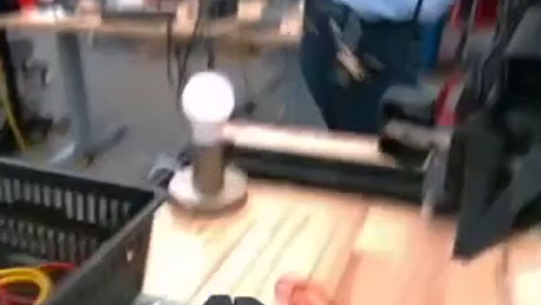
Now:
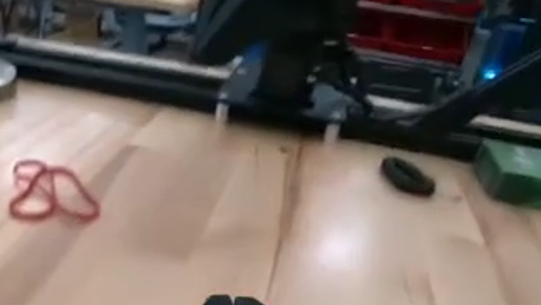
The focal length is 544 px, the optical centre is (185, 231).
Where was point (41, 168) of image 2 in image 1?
[293, 285]
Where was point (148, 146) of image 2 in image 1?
[371, 251]
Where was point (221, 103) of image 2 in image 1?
[427, 202]
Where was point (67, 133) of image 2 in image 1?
[302, 239]
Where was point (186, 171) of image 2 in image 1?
[409, 278]
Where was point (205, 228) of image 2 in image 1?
out of view
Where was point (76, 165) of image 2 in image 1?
[318, 276]
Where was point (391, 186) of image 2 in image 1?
out of view
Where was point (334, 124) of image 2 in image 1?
[540, 218]
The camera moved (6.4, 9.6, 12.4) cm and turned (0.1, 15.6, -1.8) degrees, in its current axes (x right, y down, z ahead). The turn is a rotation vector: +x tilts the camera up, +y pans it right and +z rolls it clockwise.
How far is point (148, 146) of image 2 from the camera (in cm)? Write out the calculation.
Match in image 1: (371, 251)
Lens distortion: small
With the camera's turn undone = (371, 251) rotated by (-0.1, -15.6, 1.8) degrees = (215, 254)
Parallax in y = 254 - 146 = 108 px
Pixels from centre = 254 - 231 = 23 px
Depth = (focal length · move down - pixels from centre · move ahead) / parallax = (544 · 9.6 - 23 · 12.4) / 108 = (5222.4 - 285.2) / 108 = 4937.2 / 108 = 45.7 cm
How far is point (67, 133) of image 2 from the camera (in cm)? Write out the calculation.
Match in image 1: (302, 239)
Lens distortion: small
With the camera's turn undone = (302, 239) rotated by (-0.1, -15.6, 1.8) degrees = (152, 241)
Parallax in y = 241 - 133 = 108 px
Pixels from centre = 241 - 231 = 10 px
Depth = (focal length · move down - pixels from centre · move ahead) / parallax = (544 · 9.6 - 10 · 12.4) / 108 = (5222.4 - 124) / 108 = 5098.4 / 108 = 47.2 cm
